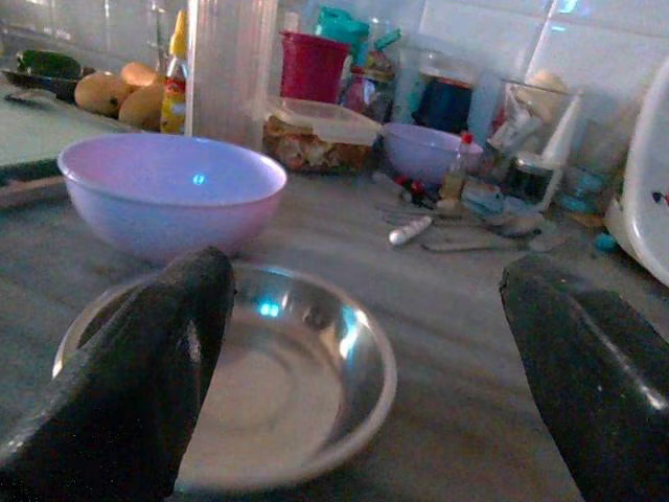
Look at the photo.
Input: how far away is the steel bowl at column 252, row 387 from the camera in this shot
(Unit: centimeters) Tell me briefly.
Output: Roughly 20.5 centimeters.
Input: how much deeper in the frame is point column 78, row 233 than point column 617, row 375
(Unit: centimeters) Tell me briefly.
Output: Point column 78, row 233 sits 25.1 centimeters further back.
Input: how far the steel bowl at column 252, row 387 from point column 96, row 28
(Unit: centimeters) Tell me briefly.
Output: Roughly 103.4 centimeters.
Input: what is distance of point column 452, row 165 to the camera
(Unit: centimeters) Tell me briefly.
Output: It's roughly 54.2 centimeters from the lens.
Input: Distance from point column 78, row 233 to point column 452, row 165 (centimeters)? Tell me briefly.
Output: I'd say 42.2 centimeters.
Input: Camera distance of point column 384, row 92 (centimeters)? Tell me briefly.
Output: That's 70.8 centimeters.
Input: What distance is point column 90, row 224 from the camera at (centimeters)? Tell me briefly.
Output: Its depth is about 26.5 centimeters.
